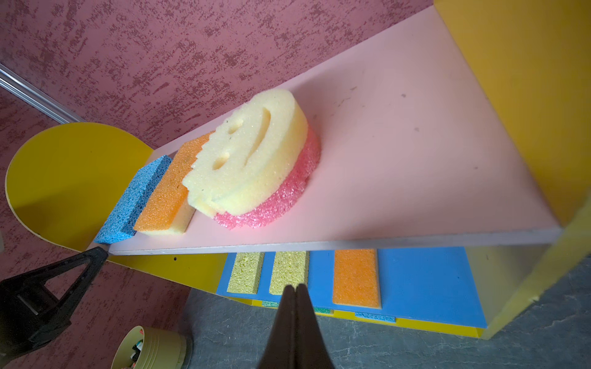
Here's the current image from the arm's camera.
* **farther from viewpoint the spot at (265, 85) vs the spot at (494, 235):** The spot at (265, 85).
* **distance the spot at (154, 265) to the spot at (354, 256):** 37.2 cm.
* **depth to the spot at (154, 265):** 39.5 cm.
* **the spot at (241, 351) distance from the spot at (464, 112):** 65.1 cm.
